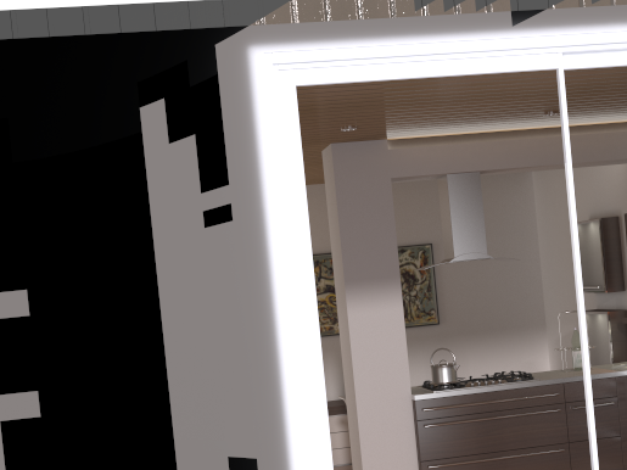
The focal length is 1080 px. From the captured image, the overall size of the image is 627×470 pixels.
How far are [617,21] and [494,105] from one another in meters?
2.28

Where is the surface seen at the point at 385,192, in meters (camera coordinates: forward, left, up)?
(7.58, -0.50, 0.29)

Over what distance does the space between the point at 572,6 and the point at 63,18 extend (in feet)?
6.22

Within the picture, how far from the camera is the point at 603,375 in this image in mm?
7666

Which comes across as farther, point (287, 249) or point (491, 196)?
point (491, 196)

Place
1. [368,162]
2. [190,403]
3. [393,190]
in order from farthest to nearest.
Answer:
[393,190] > [368,162] > [190,403]

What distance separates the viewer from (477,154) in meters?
7.70

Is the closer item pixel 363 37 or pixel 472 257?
pixel 363 37

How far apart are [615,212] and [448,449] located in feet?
8.33

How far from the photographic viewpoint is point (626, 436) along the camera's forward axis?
25.2 feet

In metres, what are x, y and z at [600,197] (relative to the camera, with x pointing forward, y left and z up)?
(8.92, -2.37, 0.31)

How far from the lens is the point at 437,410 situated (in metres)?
7.46

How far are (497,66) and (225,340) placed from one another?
1.46 meters

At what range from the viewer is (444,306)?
34.9 ft

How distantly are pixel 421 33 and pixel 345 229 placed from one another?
3.50m

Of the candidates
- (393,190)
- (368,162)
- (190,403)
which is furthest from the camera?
(393,190)

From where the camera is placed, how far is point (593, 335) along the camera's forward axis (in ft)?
29.1

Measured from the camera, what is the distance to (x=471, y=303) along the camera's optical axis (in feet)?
35.0

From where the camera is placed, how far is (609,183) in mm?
8731

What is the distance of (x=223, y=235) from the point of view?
394 cm

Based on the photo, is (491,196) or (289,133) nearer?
(289,133)

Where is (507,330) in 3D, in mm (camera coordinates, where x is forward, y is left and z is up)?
(10707, -1934, -953)

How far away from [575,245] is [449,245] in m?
3.62
